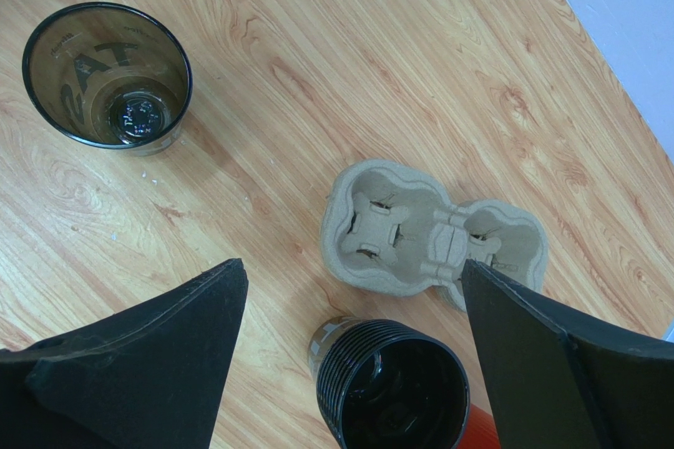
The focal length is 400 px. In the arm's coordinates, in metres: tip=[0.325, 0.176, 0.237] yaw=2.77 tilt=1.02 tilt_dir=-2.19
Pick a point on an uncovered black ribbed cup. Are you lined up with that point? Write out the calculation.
Uncovered black ribbed cup: at (394, 388)
Spot straight below the gripper: (268, 264)
Gap right in the picture: about 0.081 m
Gap up in the picture: about -0.092 m
Picture right, in the arm's axes = (cos(yaw), sin(yaw)) = (cos(2.77), sin(2.77)) = (-0.932, 0.363)
Picture up, in the arm's axes = (-sin(yaw), cos(yaw)) = (-0.363, -0.932)
Move = gap right * picture right + gap up * picture up = 0.081 * (-0.932, 0.363) + (-0.092) * (-0.363, -0.932) = (-0.042, 0.115) m
Target = tip + move = (0.325, 0.176) + (-0.042, 0.115) = (0.283, 0.291) m
Length of the move = sqrt((-0.042)^2 + 0.115^2) = 0.122 m
Lined up (within 0.02 m)? 0.122 >= 0.02, so no
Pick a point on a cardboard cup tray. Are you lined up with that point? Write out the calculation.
Cardboard cup tray: at (432, 239)
Spot straight below the gripper: (268, 264)
Gap right in the picture: about 0.126 m
Gap up in the picture: about 0.020 m
Picture right, in the arm's axes = (cos(yaw), sin(yaw)) = (cos(2.77), sin(2.77)) = (-0.932, 0.363)
Picture up, in the arm's axes = (-sin(yaw), cos(yaw)) = (-0.363, -0.932)
Move = gap right * picture right + gap up * picture up = 0.126 * (-0.932, 0.363) + 0.020 * (-0.363, -0.932) = (-0.125, 0.027) m
Target = tip + move = (0.325, 0.176) + (-0.125, 0.027) = (0.200, 0.203) m
Length of the move = sqrt((-0.125)^2 + 0.027^2) = 0.128 m
Lined up (within 0.02 m)? 0.128 >= 0.02, so no
